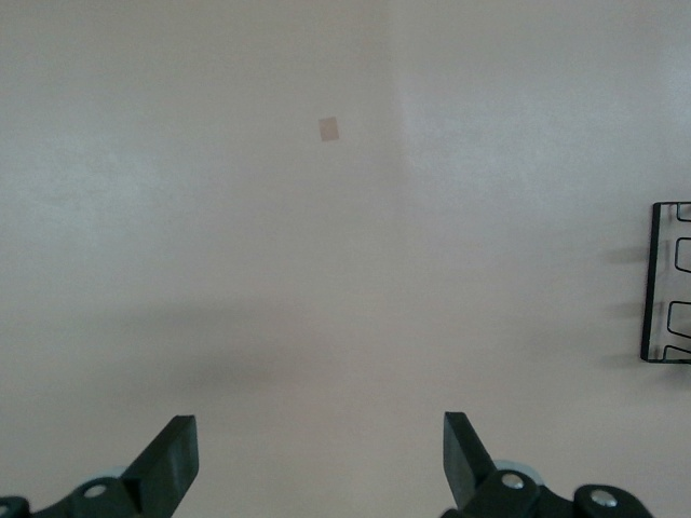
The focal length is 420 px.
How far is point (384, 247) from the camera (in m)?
0.579
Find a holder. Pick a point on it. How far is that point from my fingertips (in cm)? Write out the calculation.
Where the fingertips would meet: pixel (322, 421), depth: about 16.4 cm
Holder: pixel (654, 283), depth: about 58.2 cm
Ahead = object depth - fingertip depth = 58.2 - 16.4 = 41.8 cm
Right of the fingertips: about 44.0 cm
Down from the fingertips: about -3.5 cm
Distance = sqrt(ahead^2 + right^2 + down^2) = sqrt(41.8^2 + 44.0^2 + (-3.5)^2) = 60.8 cm
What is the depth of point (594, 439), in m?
0.607
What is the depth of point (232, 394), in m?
0.601
